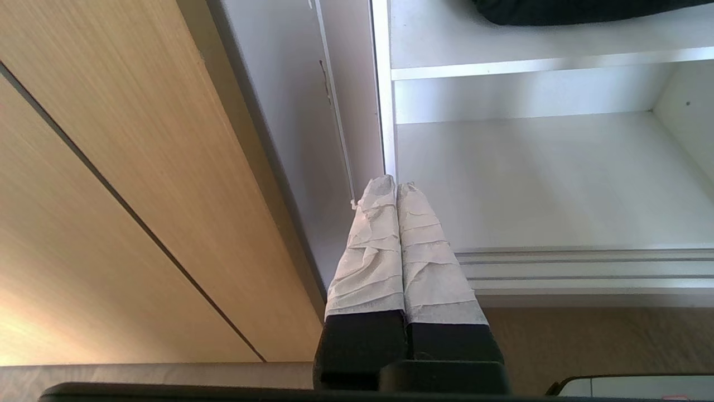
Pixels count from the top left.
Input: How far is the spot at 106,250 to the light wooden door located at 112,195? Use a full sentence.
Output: Between the spot at 106,250 and the light wooden door located at 112,195, the distance is 4.7 in.
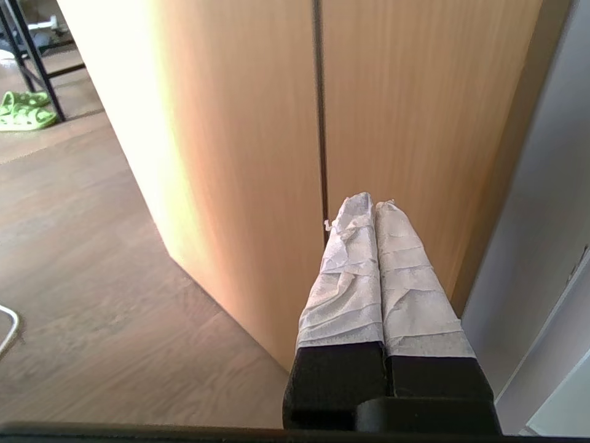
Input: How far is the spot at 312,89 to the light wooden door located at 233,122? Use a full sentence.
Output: Between the spot at 312,89 and the light wooden door located at 233,122, the distance is 6.2 in.
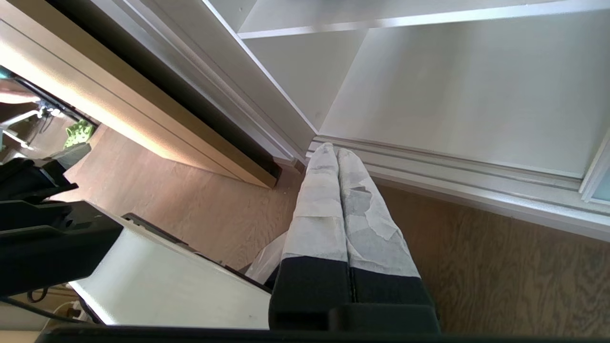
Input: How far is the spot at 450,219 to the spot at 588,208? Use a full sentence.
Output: Between the spot at 450,219 and the spot at 588,208, the distance is 11.2 in.
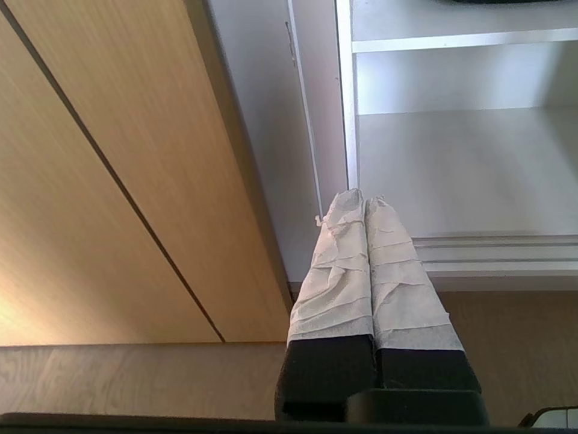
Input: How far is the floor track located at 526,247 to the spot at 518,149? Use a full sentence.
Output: Between the floor track located at 526,247 and the spot at 518,149, the distance is 12.5 in.
